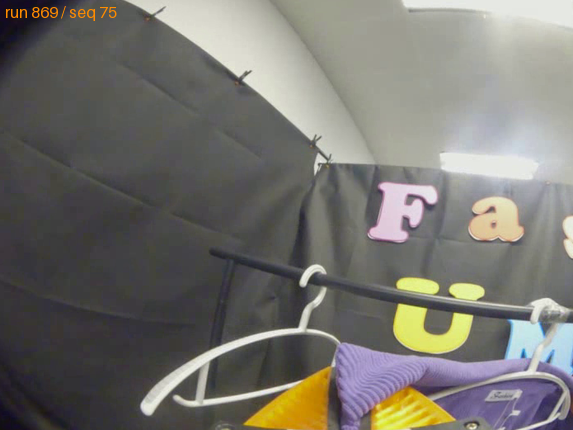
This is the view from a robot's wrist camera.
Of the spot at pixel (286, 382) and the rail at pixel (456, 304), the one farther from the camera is the spot at pixel (286, 382).
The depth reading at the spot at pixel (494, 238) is 80 centimetres.
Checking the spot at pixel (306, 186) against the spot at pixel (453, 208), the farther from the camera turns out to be the spot at pixel (306, 186).
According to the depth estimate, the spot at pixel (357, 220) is 116 centimetres from the camera.
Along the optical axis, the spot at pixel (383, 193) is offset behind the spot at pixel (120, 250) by 50 centimetres.
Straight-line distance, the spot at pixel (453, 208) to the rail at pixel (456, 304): 94 centimetres.
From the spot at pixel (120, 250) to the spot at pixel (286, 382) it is 79 centimetres.
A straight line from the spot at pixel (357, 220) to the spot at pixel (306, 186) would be 39 centimetres long.
